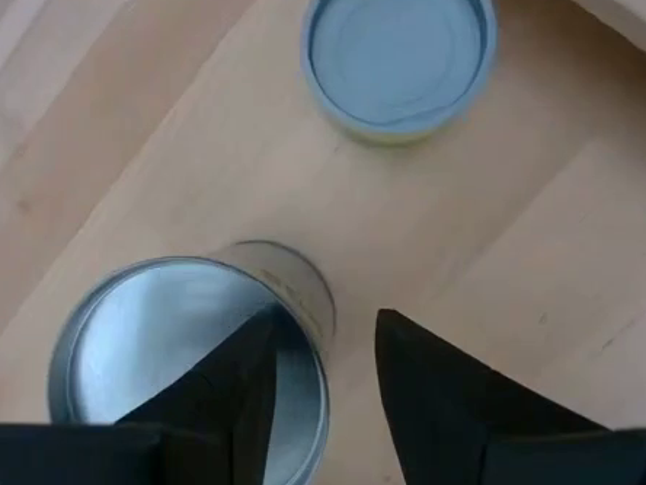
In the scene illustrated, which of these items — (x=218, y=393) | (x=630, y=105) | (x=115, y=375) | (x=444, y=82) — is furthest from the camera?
(x=630, y=105)

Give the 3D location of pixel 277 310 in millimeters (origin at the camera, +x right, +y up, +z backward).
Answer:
(-10, -15, -104)

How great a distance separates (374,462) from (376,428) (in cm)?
1.5

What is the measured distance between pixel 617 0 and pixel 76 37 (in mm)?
204

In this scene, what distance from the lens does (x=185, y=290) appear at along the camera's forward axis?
0.365 feet

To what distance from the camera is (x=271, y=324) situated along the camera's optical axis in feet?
0.314

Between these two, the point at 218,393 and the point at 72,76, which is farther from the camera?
the point at 72,76

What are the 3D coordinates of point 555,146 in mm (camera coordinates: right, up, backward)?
(89, 37, -190)

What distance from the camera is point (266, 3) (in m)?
0.194

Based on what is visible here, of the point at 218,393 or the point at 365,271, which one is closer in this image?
the point at 218,393

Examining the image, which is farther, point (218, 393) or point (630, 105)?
point (630, 105)

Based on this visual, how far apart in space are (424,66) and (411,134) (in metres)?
0.024

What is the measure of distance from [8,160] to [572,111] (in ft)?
0.793

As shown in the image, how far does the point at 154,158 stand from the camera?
200 mm

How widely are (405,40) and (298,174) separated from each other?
64mm

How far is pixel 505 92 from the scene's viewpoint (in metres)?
0.190

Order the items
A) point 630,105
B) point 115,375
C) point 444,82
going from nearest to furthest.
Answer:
point 115,375
point 444,82
point 630,105

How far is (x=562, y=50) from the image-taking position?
0.617ft

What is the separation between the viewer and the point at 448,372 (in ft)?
0.248

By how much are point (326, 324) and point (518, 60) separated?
12.8 cm

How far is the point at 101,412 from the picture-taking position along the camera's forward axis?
11.3 centimetres

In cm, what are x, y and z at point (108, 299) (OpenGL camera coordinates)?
(-5.3, -1.4, -11.2)

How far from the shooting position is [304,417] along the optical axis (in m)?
0.109
